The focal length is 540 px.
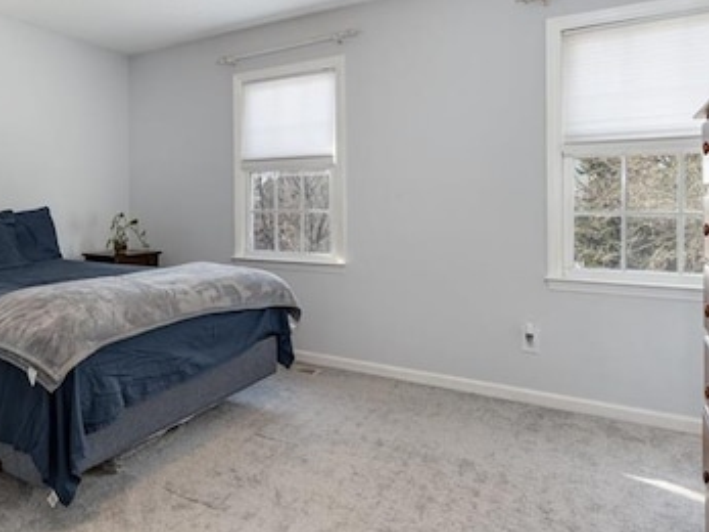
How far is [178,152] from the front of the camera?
14.5 feet

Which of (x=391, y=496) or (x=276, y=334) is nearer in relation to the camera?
(x=391, y=496)

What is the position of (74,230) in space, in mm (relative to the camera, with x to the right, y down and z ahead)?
(-2392, -302, 4218)

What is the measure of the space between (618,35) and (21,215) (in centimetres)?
400

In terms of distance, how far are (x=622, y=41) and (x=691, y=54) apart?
0.31 m

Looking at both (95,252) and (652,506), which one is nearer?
(652,506)

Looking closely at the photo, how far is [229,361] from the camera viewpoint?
110 inches

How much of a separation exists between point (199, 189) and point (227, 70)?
101 centimetres

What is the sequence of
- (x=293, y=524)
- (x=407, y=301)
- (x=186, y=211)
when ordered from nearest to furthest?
(x=293, y=524)
(x=407, y=301)
(x=186, y=211)

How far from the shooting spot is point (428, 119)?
3504mm

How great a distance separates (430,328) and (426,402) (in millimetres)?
494

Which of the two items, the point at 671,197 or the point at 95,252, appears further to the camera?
the point at 95,252

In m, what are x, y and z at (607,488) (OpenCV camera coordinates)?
(1.00, 0.88, 2.54)

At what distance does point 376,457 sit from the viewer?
8.65 ft

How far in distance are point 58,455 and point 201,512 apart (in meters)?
0.58

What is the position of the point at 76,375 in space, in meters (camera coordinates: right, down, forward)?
(-1.00, 0.39, 1.83)

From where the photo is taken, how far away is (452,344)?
361cm

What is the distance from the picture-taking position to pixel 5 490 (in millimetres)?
2092

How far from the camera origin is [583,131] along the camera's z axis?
10.5 ft

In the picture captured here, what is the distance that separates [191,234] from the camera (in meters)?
4.43

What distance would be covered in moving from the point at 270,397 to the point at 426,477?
3.75ft

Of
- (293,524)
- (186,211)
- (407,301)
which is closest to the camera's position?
(293,524)

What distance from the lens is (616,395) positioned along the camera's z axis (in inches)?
129
